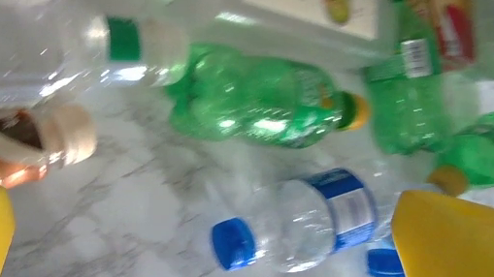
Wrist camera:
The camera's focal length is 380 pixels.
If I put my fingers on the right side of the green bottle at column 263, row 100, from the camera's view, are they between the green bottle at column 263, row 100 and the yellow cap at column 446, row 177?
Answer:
yes
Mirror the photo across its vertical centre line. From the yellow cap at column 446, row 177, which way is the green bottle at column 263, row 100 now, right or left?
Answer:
right
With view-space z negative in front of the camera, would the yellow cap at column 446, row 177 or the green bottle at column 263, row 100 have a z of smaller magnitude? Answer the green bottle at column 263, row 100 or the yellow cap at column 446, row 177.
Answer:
the green bottle
